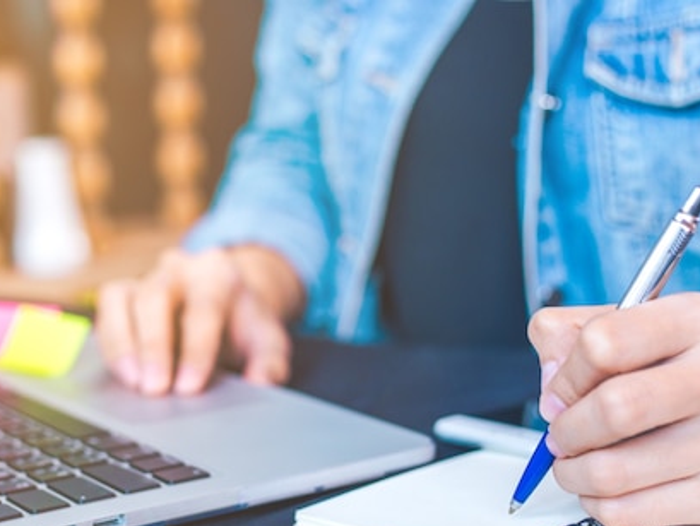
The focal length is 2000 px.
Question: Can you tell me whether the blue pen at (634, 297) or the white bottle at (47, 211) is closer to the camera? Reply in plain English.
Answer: The blue pen sits closer.

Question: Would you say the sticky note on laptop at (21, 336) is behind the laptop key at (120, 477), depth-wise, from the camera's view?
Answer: Yes.

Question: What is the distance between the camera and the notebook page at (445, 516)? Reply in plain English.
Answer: Roughly 76.7 centimeters.

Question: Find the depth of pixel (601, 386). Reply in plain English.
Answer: Pixel (601, 386) sits about 71.2 centimeters away.

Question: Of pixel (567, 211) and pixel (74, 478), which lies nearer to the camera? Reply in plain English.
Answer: Pixel (74, 478) is closer.

